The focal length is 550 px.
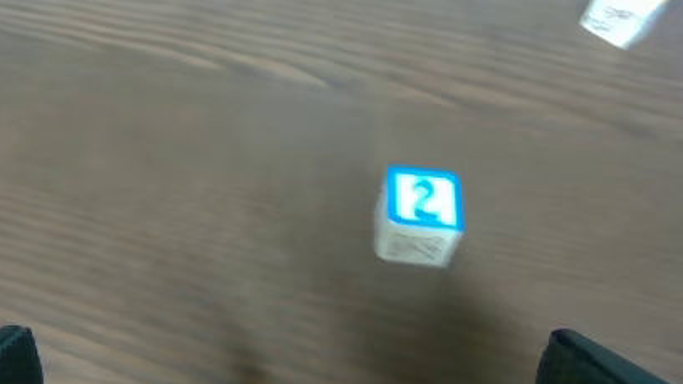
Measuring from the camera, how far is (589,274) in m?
0.256

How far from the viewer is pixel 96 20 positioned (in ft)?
1.069

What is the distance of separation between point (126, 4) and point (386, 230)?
23.7 centimetres

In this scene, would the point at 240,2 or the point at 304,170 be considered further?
the point at 240,2

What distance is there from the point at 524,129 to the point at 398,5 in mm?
124

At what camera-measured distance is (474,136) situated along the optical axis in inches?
11.76

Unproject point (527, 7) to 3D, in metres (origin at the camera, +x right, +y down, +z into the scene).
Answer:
(0.125, -0.125, 0.376)

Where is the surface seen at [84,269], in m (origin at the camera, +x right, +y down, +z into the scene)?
(-0.112, 0.034, 0.228)

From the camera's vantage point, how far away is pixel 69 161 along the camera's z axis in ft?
0.852

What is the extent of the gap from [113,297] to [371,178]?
0.435 feet

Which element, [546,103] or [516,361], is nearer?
[516,361]

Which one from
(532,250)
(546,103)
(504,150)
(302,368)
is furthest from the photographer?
(546,103)

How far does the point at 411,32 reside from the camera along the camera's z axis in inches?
13.71

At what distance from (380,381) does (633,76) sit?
9.81 inches

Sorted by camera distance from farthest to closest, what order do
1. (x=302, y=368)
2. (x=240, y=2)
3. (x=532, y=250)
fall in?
(x=240, y=2)
(x=532, y=250)
(x=302, y=368)

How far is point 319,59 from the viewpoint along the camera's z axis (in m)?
0.324

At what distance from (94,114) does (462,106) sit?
203 mm

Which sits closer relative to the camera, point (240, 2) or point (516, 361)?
point (516, 361)

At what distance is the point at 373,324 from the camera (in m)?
0.230

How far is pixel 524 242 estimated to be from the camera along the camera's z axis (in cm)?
26.2

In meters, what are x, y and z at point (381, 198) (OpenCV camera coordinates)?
(0.018, 0.003, 0.253)

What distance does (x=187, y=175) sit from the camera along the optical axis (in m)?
0.264

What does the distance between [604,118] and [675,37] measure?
0.105m
